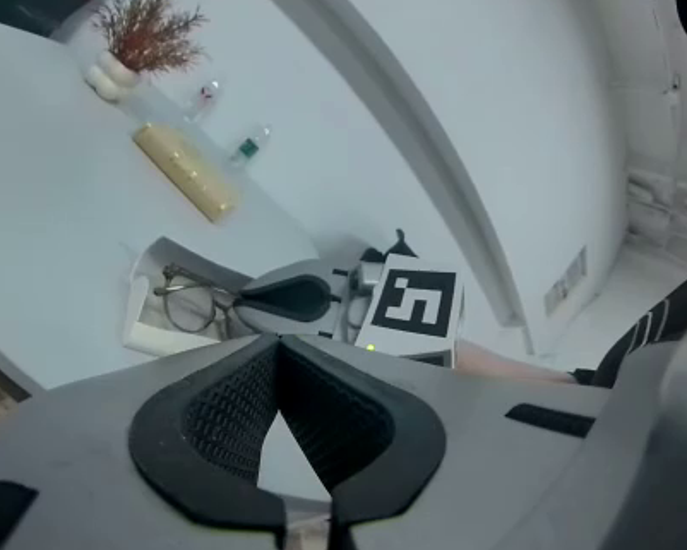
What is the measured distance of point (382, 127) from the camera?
3.315 feet

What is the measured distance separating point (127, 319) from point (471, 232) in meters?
1.61

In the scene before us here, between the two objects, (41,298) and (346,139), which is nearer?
(41,298)

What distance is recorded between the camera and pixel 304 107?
865 mm

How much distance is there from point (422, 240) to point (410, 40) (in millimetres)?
935

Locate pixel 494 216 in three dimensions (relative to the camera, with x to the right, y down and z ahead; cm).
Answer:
(76.9, -25.6, 127.2)

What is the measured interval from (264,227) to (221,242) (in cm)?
27.6

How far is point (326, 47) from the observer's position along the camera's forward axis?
76.2 centimetres

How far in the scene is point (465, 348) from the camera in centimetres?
23.3

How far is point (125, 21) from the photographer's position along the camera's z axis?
0.19 meters

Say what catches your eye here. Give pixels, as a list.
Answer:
- glasses (189, 302)

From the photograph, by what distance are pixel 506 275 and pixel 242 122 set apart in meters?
1.74

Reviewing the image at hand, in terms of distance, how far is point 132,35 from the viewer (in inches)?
8.27

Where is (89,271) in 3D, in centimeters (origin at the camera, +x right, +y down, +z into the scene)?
(-20.0, 1.0, 14.9)

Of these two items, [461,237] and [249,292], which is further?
[461,237]

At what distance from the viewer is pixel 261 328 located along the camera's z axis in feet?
0.74

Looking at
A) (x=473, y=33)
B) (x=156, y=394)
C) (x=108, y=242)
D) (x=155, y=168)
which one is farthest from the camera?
(x=473, y=33)

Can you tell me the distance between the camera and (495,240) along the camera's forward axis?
1399 millimetres
